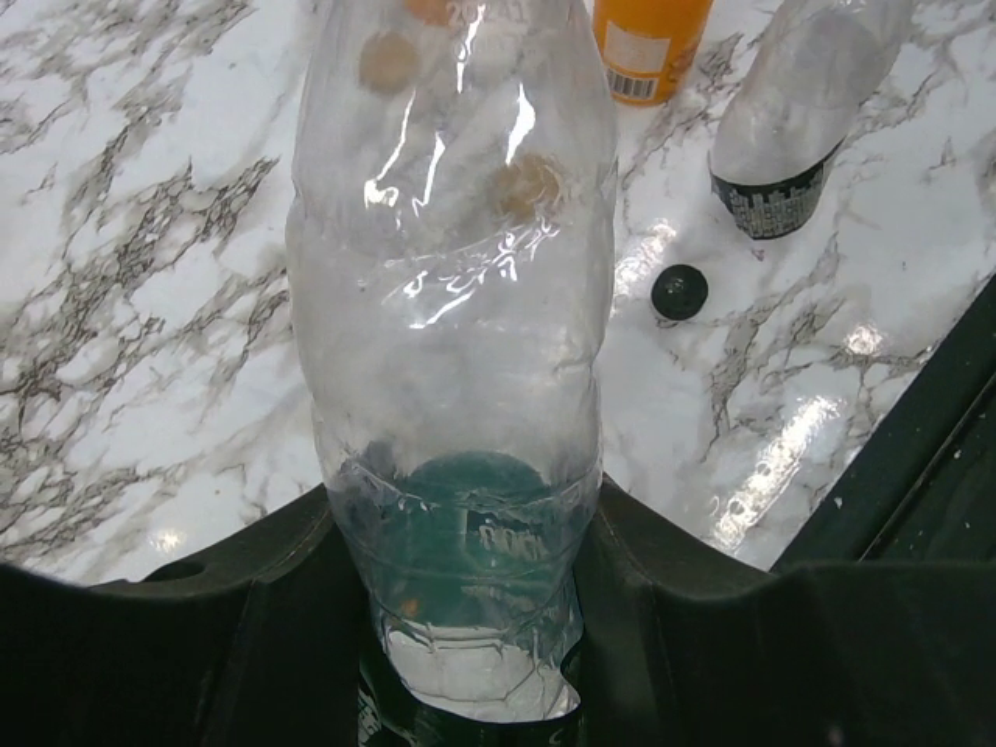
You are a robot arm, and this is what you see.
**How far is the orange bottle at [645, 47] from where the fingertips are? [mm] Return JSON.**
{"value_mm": 284}

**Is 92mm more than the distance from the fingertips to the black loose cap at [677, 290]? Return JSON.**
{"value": false}

